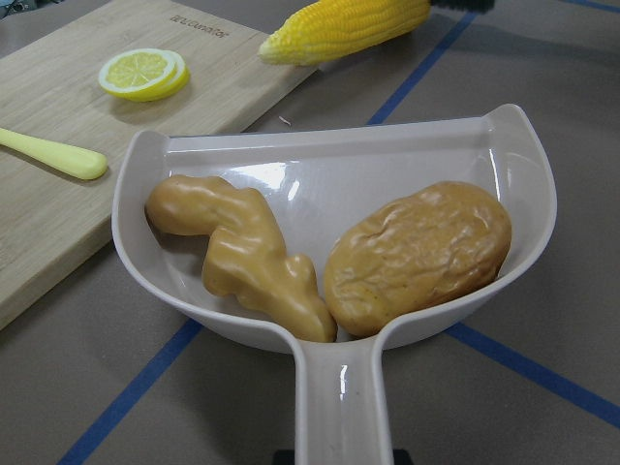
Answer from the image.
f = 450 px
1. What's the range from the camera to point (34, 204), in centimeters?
28.3 centimeters
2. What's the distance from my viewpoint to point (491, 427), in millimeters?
203 millimeters
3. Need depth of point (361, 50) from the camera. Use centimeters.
40.2 centimeters
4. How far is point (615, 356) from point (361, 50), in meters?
0.306 meters
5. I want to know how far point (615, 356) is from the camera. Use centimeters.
22.0 centimeters
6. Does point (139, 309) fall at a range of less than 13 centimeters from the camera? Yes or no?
No
